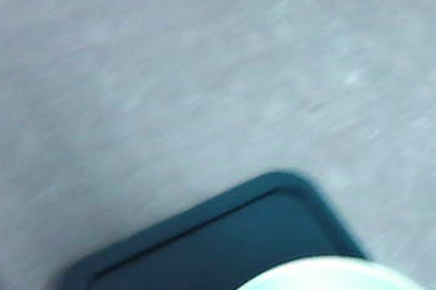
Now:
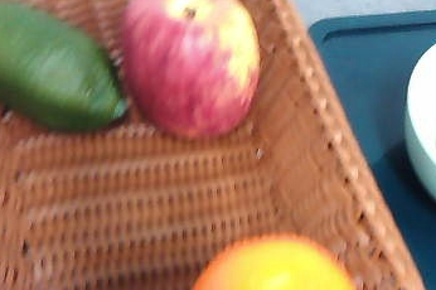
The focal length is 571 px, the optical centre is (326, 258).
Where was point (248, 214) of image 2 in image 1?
out of view
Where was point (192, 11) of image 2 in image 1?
out of view
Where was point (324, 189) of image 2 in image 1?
out of view
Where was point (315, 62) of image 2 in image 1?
out of view
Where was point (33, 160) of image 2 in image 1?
out of view
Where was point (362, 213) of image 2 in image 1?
out of view
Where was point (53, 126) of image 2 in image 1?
out of view
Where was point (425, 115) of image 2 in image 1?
out of view
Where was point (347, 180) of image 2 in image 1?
out of view
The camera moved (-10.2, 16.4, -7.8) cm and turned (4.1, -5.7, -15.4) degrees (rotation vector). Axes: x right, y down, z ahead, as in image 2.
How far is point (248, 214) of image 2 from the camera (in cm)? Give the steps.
Match in image 1: out of view, so can't triangulate
Estimated depth ≈ 32.0 cm
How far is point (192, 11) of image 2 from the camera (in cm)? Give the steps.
Match in image 1: out of view, so can't triangulate
Estimated depth ≈ 28.6 cm
